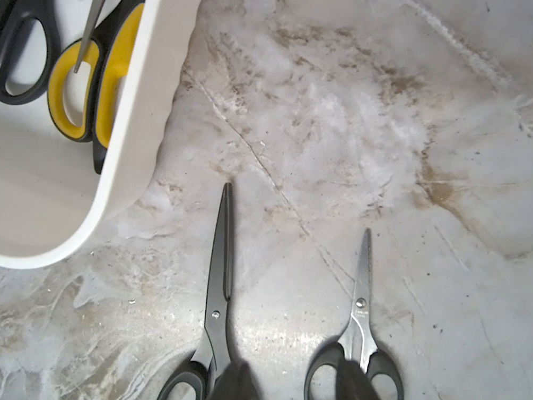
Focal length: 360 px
Reading the photo left to right like a line of English text, do you come to the shallow white plastic tub @ <20, 170> after or before the photo's centre? Answer: before
If the camera pans steadily, which direction, left or right, makes the scissors @ <356, 347> drop out of view soonest? Answer: left
